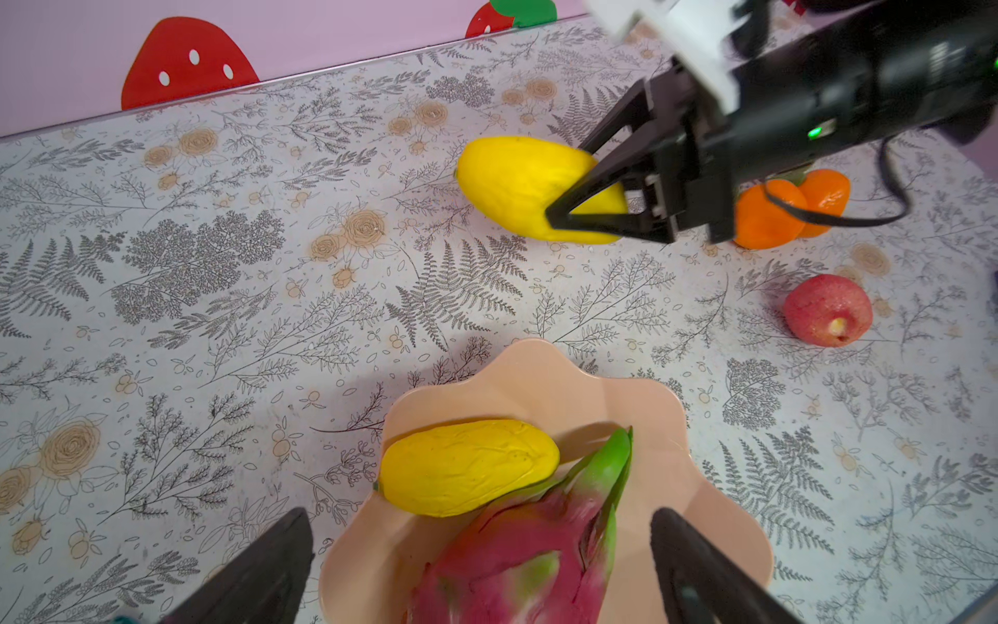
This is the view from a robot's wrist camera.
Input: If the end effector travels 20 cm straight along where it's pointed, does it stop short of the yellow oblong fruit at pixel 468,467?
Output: Nope.
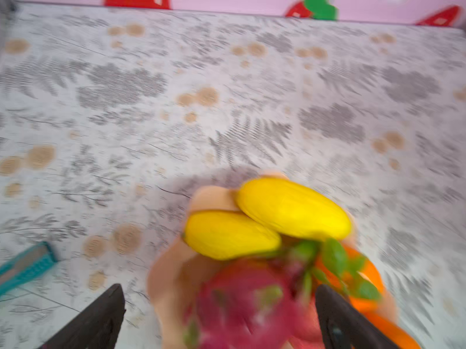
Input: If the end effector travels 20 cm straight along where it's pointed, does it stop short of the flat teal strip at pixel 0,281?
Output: Nope.
